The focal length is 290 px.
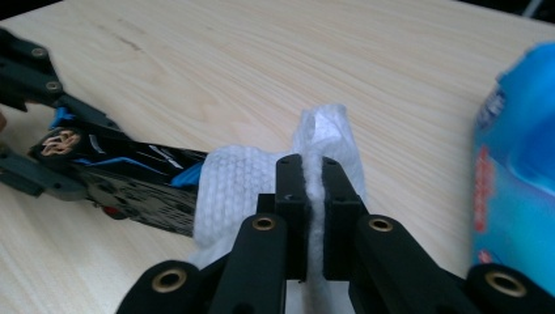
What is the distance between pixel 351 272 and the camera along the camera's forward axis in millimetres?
75

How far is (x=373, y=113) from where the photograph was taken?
0.785 ft

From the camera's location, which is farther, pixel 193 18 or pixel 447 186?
pixel 193 18

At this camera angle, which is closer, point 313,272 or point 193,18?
point 313,272

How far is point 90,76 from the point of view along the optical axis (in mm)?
284

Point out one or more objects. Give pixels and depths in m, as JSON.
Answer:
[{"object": "white wipe", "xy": [236, 190], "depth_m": 0.098}]

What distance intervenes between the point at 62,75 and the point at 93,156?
21.9cm

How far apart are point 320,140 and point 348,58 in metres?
0.223

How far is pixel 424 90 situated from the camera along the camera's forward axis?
0.841 feet

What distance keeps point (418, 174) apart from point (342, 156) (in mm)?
119

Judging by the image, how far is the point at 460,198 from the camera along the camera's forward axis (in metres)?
0.186

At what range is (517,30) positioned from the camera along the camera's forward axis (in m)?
0.321

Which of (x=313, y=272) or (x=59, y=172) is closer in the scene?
(x=313, y=272)

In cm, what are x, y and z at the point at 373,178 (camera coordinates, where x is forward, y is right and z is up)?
(19.8, 6.7, -1.5)

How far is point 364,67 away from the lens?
282 mm

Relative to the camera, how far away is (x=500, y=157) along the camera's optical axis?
6.11 inches

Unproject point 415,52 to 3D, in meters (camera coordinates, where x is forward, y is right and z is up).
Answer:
(0.296, 0.145, 0.109)

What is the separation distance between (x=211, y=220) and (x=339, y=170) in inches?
1.82
